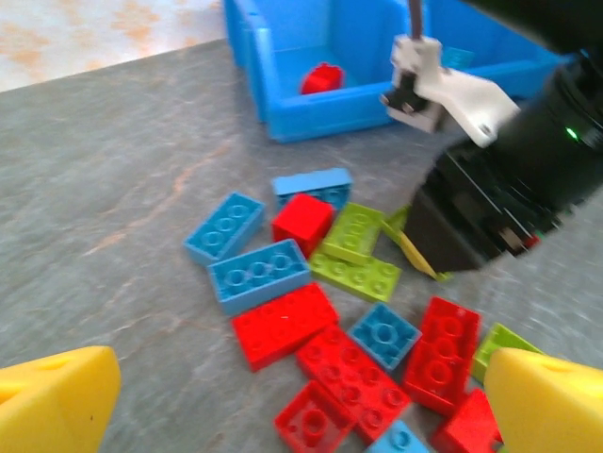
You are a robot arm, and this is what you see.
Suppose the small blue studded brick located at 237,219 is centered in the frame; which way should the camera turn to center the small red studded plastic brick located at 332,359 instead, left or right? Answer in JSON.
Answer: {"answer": "right"}
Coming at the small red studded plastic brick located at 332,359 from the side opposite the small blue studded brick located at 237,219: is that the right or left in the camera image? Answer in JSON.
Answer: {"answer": "right"}
